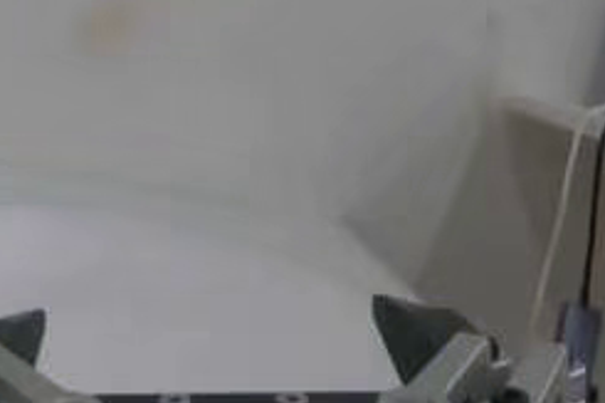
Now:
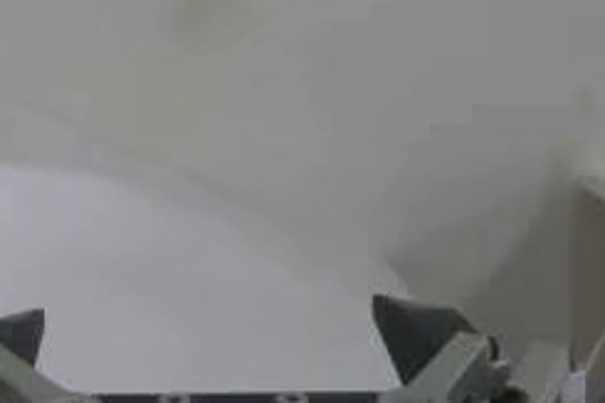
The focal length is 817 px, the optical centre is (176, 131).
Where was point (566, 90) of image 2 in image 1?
[475, 18]
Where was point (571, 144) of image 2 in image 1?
[493, 69]
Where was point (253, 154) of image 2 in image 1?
[189, 151]
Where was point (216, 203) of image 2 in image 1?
[162, 206]
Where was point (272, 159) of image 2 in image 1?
[209, 151]
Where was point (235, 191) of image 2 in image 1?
[181, 190]
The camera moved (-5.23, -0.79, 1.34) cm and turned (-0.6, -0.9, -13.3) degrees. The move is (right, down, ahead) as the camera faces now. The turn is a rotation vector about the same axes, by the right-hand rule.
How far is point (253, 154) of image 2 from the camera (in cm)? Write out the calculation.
Same point in image 1: (189, 151)
Lens distortion: small
With the camera's turn undone = (189, 151) rotated by (0.6, 0.9, 13.3) degrees = (198, 146)
Parallax in x = 198 - 253 = -55 px
Pixels from centre = 198 - 176 = 22 px
Depth = (focal length · move right - pixels from centre · move ahead) / parallax = (817 · (-5.23) - 22 · 1.34) / (-55) = (-4272.91 - 29.48) / (-55) = -4302.39 / (-55) = 78.2 cm
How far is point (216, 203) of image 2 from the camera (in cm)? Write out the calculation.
Same point in image 1: (162, 206)
Lens distortion: small
With the camera's turn undone = (162, 206) rotated by (0.6, 0.9, 13.3) degrees = (159, 194)
Parallax in x = 159 - 216 = -57 px
Pixels from centre = 159 - 176 = -17 px
Depth = (focal length · move right - pixels from centre · move ahead) / parallax = (817 · (-5.23) - (-17) · 1.34) / (-57) = (-4272.91 - (-22.78)) / (-57) = -4250.13 / (-57) = 74.6 cm
